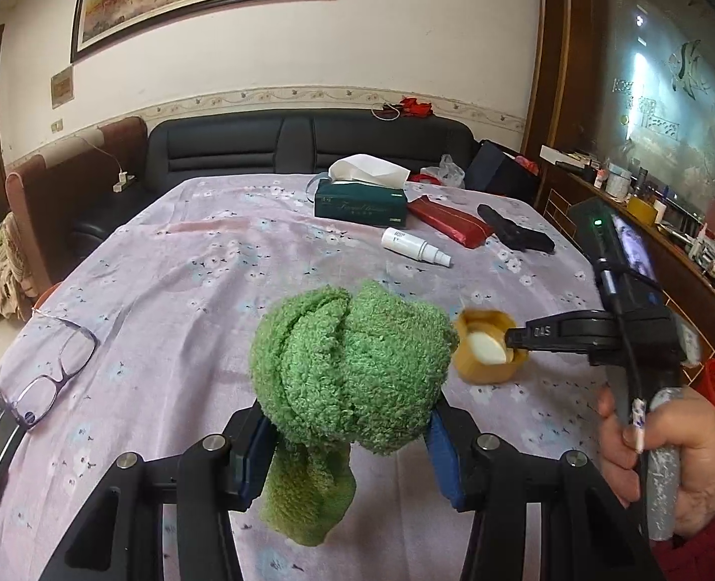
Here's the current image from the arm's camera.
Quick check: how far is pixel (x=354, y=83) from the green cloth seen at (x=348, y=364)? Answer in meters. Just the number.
1.760
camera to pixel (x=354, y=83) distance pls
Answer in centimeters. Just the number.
141.6
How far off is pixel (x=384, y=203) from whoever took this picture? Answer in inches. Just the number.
18.3
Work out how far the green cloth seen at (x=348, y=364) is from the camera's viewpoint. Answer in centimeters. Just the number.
8.4
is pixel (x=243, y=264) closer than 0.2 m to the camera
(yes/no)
no
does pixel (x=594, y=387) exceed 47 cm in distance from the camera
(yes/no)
no
